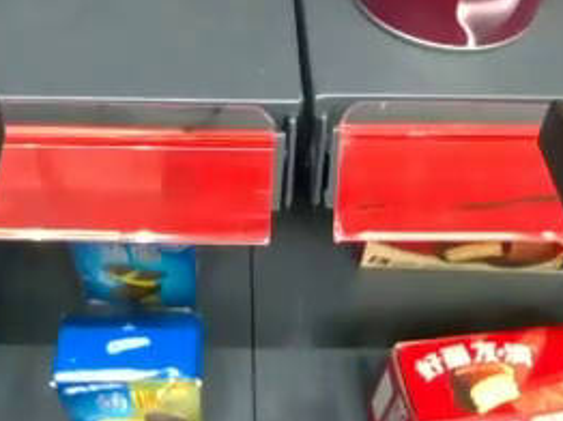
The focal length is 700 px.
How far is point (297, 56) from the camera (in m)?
0.227
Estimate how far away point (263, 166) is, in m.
0.223
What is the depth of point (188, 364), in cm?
42.7
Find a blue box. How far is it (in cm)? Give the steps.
Location: (127, 357)
Opposite edges: (54, 376), (200, 376)
Span in pixels = 200 - 54 = 146 px
Real span: about 8.7 cm
Distance from the camera = focal length * real span / span in pixels = 700 * 8.7 / 146 = 41.7 cm
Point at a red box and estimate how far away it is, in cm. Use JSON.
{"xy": [510, 396], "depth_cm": 43.7}
